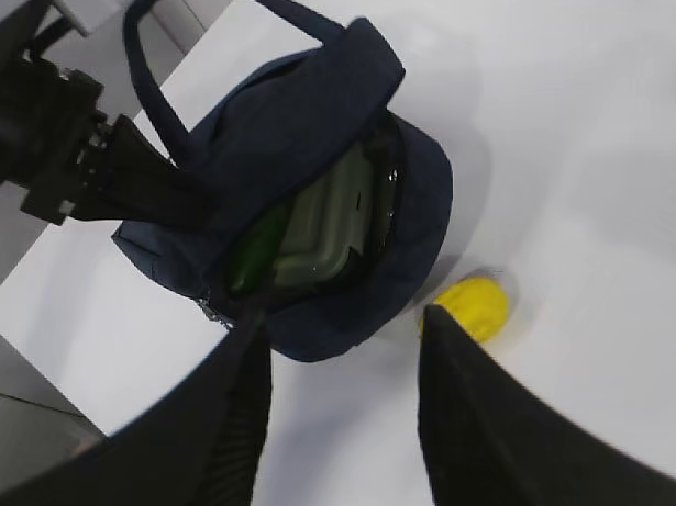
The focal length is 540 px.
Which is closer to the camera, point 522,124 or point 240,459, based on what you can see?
point 240,459

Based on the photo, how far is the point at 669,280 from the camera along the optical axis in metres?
0.366

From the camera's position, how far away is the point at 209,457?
0.070 m

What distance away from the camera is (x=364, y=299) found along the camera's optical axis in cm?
37.5

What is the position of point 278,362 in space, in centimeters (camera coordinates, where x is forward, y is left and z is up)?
(47.3, 5.1, -9.5)

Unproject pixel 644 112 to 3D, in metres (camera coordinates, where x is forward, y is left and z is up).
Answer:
(0.428, -0.245, 0.113)

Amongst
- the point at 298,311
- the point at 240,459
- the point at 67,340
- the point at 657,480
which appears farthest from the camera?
the point at 67,340

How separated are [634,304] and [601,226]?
2.53 inches

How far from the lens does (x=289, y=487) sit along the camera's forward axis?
0.420 m

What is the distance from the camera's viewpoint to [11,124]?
0.260 metres

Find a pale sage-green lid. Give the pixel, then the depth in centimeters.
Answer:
(327,223), 41.3 centimeters

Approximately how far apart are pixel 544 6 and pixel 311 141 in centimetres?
33.6

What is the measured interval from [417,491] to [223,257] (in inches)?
8.15

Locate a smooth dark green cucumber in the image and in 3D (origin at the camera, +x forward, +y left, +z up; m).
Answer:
(256, 253), at (0.404, 0.061, 0.000)

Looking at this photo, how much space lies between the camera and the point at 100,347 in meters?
0.580

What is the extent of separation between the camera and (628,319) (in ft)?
1.199

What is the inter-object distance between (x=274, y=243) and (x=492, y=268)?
0.564 feet

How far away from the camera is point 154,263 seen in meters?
0.362

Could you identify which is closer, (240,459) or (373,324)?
(240,459)
